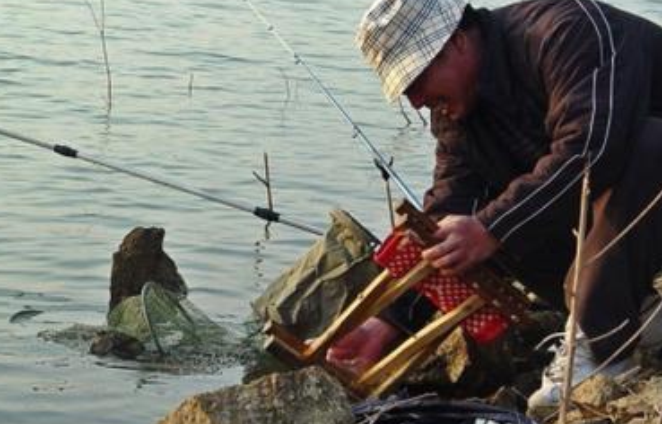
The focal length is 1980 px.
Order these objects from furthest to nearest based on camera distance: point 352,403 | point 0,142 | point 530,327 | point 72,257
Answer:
point 0,142 > point 72,257 > point 530,327 > point 352,403

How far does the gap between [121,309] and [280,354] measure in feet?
4.15

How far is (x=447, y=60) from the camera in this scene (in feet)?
17.1

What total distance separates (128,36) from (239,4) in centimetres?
146

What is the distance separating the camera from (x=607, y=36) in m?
5.14

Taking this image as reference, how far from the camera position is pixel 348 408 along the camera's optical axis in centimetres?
465

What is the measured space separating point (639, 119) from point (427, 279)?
69 centimetres

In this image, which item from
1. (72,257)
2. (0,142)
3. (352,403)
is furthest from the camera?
(0,142)

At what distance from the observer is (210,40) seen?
40.0 feet

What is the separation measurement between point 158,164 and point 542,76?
443 cm

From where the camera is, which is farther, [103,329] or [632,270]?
[103,329]

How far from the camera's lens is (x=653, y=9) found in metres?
14.1

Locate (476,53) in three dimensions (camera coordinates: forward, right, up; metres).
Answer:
(5.27, 0.39, 0.42)

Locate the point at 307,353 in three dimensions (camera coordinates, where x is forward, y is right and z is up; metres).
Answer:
(5.45, -0.06, -0.39)

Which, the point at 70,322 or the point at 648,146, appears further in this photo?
the point at 70,322

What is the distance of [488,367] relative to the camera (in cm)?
577

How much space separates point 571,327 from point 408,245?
7.84 ft

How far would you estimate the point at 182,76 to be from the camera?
11.2 metres

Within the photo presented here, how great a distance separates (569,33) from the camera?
5.15 meters

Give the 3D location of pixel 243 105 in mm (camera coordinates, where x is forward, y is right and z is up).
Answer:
(10731, -478, 580)

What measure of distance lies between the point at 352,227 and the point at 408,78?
1267 mm

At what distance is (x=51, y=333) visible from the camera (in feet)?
22.7

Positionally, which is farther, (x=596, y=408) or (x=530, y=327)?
(x=530, y=327)
